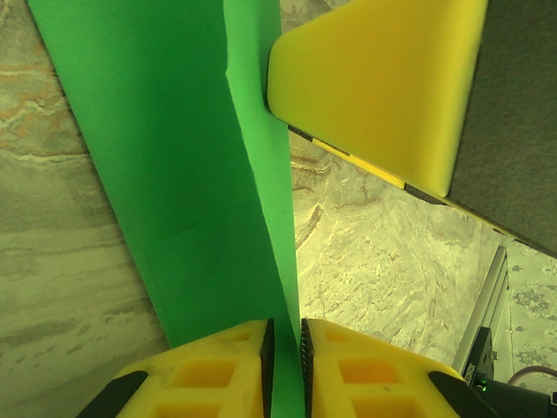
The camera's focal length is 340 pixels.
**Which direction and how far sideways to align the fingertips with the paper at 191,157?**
left 2.1 cm

